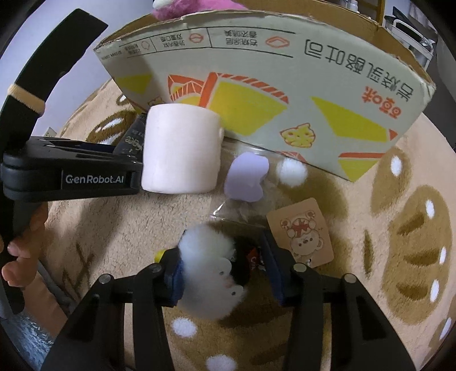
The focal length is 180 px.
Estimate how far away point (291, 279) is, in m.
0.071
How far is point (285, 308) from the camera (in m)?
0.101
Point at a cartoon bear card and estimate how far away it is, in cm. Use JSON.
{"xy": [303, 233], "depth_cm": 11.3}
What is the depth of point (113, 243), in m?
0.138
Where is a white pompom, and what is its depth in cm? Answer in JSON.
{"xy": [292, 170], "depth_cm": 13.8}
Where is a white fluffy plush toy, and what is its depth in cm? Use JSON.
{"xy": [209, 272], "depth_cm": 8.7}
